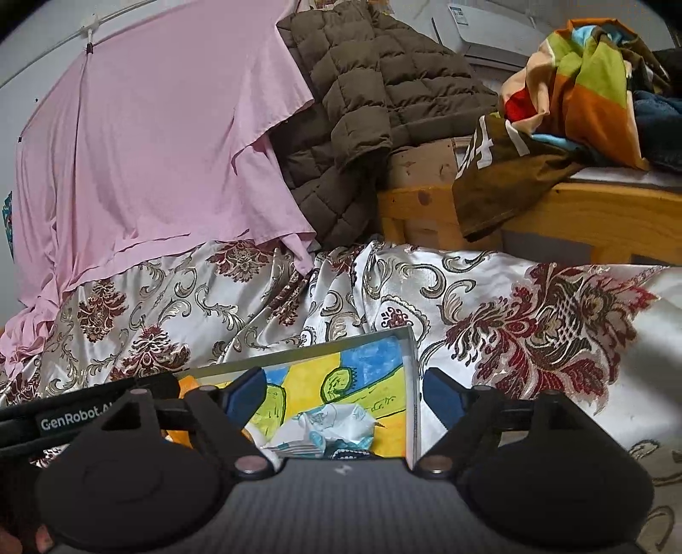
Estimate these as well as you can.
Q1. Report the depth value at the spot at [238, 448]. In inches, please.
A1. 2.4 in

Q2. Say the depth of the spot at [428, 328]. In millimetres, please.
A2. 325 mm

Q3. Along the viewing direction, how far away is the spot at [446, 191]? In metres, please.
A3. 0.417 m

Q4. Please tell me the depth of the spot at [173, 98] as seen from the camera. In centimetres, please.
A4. 78.8 cm

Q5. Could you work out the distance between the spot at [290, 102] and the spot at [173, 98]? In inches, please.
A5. 21.2 in

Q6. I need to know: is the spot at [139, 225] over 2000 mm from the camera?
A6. No

